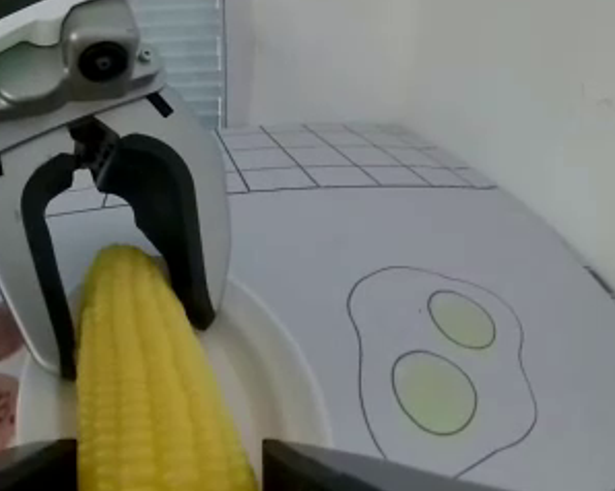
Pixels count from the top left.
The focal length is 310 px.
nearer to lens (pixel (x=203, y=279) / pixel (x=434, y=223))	pixel (x=203, y=279)
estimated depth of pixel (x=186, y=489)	5.5cm
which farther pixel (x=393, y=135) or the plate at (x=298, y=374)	pixel (x=393, y=135)
